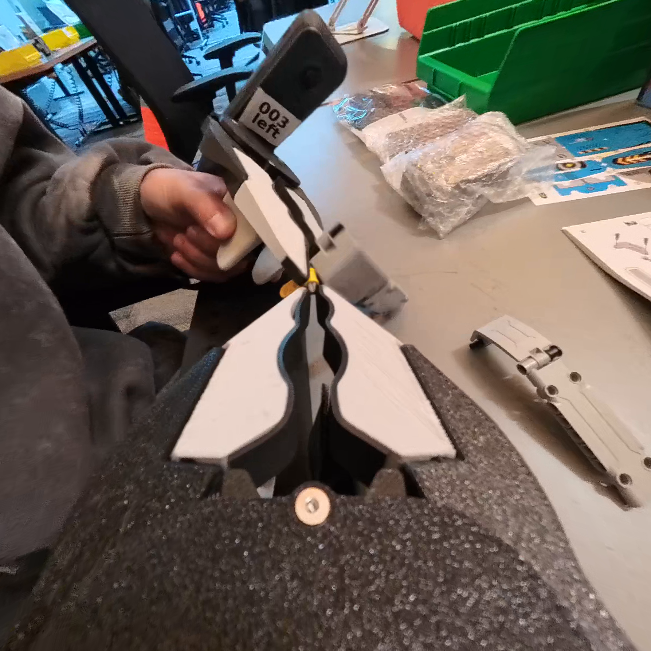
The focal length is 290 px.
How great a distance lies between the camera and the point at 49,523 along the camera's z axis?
0.512ft

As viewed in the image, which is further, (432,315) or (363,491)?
(432,315)

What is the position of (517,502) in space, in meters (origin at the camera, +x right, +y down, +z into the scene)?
(0.036, 0.033, 0.058)

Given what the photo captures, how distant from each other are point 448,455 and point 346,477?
5.12 inches

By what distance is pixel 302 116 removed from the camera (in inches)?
8.71

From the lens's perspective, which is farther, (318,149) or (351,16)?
(351,16)

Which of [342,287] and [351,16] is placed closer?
[342,287]

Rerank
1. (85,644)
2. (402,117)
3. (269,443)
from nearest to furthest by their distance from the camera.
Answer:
(85,644)
(269,443)
(402,117)

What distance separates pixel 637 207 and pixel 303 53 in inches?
12.31

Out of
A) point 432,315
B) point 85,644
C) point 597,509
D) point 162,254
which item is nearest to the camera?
point 85,644

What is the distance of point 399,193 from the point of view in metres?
0.33

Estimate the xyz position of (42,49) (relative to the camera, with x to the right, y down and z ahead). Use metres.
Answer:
(-2.361, -2.304, 2.306)

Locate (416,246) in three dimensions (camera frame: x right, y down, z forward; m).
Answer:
(0.088, -0.078, 0.288)

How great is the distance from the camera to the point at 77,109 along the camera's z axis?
3.75m

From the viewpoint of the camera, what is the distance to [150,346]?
34.0 centimetres

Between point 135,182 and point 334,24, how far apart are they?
1.04 metres

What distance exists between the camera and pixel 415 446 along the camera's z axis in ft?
0.22

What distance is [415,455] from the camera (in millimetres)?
65

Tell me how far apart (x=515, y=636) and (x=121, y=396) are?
28.1 cm

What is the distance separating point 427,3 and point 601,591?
85.8 cm

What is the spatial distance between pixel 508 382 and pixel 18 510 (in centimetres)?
28.9

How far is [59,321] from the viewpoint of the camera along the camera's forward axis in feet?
0.73

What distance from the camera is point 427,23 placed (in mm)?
433
